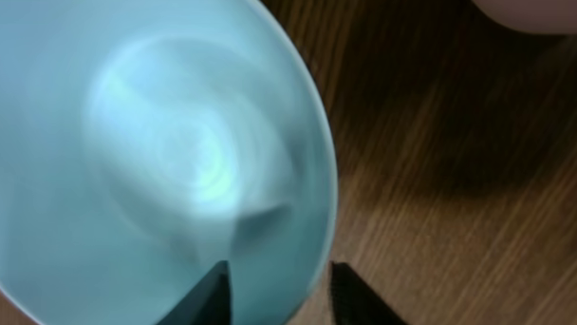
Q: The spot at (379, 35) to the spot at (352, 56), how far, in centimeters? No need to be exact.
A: 1
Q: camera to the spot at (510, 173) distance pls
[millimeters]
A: 107
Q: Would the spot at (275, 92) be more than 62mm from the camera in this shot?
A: yes
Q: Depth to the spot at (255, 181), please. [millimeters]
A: 121
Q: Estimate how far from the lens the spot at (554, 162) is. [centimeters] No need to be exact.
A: 10
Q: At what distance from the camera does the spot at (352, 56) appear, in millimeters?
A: 108
